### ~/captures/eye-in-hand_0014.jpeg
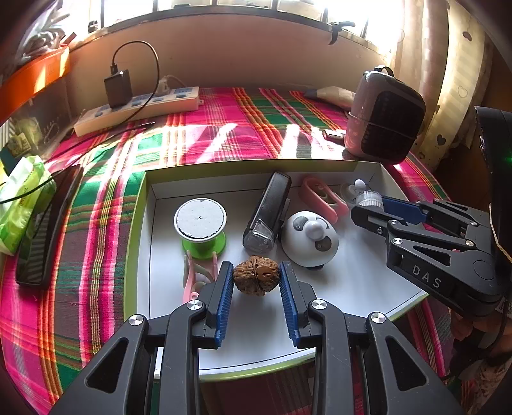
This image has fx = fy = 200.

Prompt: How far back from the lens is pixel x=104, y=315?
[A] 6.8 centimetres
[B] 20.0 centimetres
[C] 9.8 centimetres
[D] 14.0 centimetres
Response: [C]

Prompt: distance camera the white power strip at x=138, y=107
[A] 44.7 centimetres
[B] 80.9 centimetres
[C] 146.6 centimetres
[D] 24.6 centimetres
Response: [D]

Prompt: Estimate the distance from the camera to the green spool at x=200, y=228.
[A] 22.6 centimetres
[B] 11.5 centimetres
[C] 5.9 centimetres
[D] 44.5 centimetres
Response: [B]

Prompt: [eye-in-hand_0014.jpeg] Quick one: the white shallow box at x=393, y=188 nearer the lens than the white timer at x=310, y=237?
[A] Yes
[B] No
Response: [B]

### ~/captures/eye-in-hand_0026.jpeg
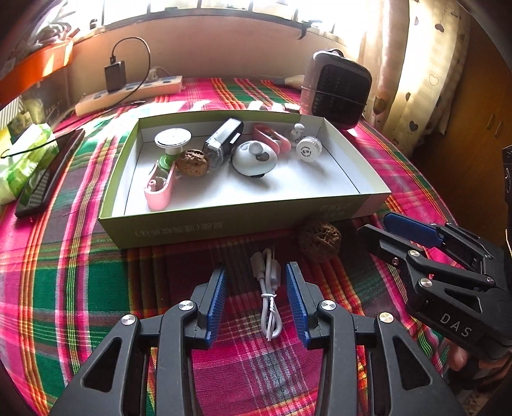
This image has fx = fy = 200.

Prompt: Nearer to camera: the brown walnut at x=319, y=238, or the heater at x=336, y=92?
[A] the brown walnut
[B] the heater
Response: [A]

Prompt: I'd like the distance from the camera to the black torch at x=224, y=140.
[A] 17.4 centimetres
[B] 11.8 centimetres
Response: [A]

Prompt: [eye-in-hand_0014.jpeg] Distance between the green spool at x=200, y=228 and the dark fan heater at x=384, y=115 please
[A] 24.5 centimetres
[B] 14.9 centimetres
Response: [A]

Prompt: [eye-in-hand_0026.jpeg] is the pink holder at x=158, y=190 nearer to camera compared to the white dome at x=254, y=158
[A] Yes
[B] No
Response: [A]

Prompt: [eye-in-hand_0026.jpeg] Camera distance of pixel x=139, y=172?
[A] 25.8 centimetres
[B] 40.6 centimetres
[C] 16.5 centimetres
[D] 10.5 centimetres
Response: [C]

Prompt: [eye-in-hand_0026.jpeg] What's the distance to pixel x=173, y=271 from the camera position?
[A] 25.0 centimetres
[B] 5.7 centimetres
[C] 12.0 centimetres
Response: [C]

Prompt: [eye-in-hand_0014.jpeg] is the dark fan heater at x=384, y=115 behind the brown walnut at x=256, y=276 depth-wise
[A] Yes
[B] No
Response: [A]

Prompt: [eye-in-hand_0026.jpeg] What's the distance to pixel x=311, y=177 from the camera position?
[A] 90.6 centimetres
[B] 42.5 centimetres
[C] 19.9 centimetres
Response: [C]

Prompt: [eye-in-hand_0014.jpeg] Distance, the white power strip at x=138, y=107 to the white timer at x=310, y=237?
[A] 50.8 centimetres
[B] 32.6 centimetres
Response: [B]

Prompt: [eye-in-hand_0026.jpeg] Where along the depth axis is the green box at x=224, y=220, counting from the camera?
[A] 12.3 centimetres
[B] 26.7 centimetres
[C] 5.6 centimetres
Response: [A]

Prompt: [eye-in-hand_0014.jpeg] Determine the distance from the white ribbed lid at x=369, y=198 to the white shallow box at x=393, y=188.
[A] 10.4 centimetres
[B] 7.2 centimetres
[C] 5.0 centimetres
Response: [C]

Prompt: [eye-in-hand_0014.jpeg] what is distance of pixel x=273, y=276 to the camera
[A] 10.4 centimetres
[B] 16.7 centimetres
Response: [A]

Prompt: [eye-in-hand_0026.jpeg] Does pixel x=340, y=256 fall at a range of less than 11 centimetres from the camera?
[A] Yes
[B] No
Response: [B]

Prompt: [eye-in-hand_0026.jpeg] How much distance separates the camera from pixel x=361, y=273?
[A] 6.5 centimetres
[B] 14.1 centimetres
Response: [B]

